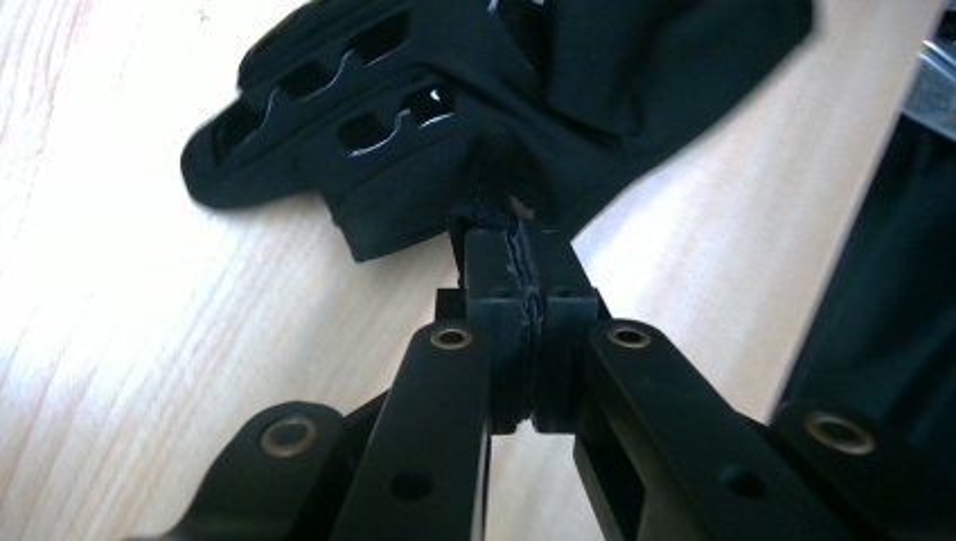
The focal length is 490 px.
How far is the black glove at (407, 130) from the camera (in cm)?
15.7
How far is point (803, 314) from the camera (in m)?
0.181
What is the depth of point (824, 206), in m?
0.185
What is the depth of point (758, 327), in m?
0.178
